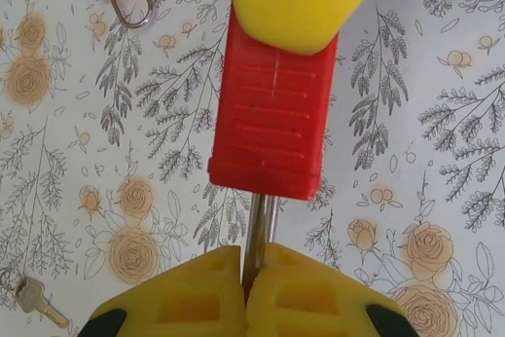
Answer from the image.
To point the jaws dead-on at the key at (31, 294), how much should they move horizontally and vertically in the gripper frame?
162 millimeters to the left and 173 millimeters down
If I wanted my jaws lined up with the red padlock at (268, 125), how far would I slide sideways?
4 millimeters to the right
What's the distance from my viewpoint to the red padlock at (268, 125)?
roughly 67 millimeters
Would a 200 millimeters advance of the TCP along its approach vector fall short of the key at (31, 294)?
no
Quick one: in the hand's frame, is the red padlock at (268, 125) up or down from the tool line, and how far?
43 millimeters up
